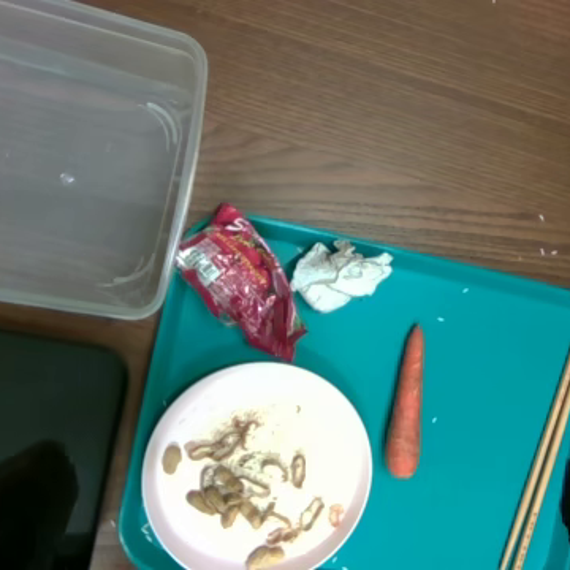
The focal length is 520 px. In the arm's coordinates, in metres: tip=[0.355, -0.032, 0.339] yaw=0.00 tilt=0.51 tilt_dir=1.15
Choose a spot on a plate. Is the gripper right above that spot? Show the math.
Plate: pixel (271, 393)
Where the gripper would land: (225, 328)
Gap right in the image ≈ 0.037 m
Gap up in the image ≈ -0.054 m
Image right, in the arm's axes = (cos(yaw), sin(yaw)) = (cos(0.00), sin(0.00)) = (1.000, 0.000)
Image up, in the arm's axes = (-sin(yaw), cos(yaw)) = (0.000, 1.000)
Move = gap right × image right + gap up × image up = 0.037 × (1.000, 0.000) + (-0.054) × (0.000, 1.000) = (0.037, -0.054) m
New position = tip + move = (0.355, -0.032) + (0.037, -0.054) = (0.392, -0.086) m
Distance to move = √(0.037² + (-0.054)²) = 0.065 m
Lined up (within 0.02 m)? 0.065 ≥ 0.02, so no
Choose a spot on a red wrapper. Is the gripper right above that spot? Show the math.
Red wrapper: pixel (228, 263)
Where the gripper would land: (225, 328)
Gap right in the image ≈ 0.000 m
Gap up in the image ≈ 0.053 m
Image right, in the arm's axes = (cos(yaw), sin(yaw)) = (cos(0.00), sin(0.00)) = (1.000, 0.000)
Image up, in the arm's axes = (-sin(yaw), cos(yaw)) = (0.000, 1.000)
Move = gap right × image right + gap up × image up = 0.000 × (1.000, 0.000) + 0.053 × (0.000, 1.000) = (0.000, 0.053) m
New position = tip + move = (0.355, -0.032) + (0.000, 0.053) = (0.355, 0.021) m
Distance to move = √(0.000² + 0.053²) = 0.053 m
Lined up (within 0.02 m)? 0.053 ≥ 0.02, so no
